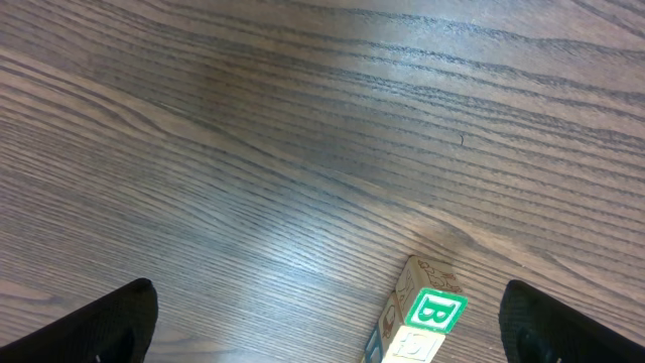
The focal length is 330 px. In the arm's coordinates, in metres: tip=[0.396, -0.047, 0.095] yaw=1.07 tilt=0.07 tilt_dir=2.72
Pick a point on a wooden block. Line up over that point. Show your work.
Wooden block: pixel (430, 304)
Going straight down, the gripper lands at: (323, 174)
Offset right in the image: about 0.063 m
Offset up in the image: about -0.068 m
Image right, in the arm's axes = (cos(yaw), sin(yaw)) = (cos(1.07), sin(1.07)) = (0.480, 0.877)
Image up, in the arm's axes = (-sin(yaw), cos(yaw)) = (-0.877, 0.480)
Move = offset right * image right + offset up * image up = 0.063 * (0.480, 0.877) + (-0.068) * (-0.877, 0.480) = (0.090, 0.023) m
Target = tip + move = (0.396, -0.047) + (0.090, 0.023) = (0.486, -0.024) m
Distance to move = sqrt(0.090^2 + 0.023^2) = 0.093 m
Lined up before the move (within 0.02 m)? 0.093 >= 0.02, so no
